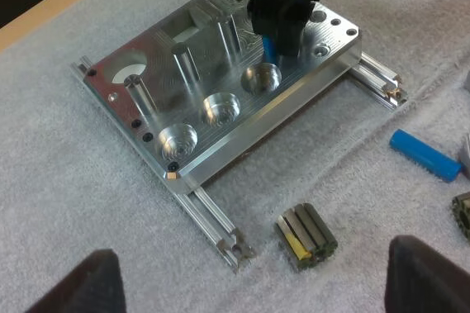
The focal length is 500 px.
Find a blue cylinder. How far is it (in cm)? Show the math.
Location: (440, 164)
Edges: (393, 136), (457, 175)
Size in pixels = √((457 − 393)² + (175 − 136)²) = 75 px
Actual size ≈ 6.3 cm
Depth = focal length × actual size ÷ size in pixels = 500 × 6.3 ÷ 75 = 42.0 cm
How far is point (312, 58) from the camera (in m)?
0.48
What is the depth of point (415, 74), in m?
0.51
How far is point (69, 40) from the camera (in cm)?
64.0
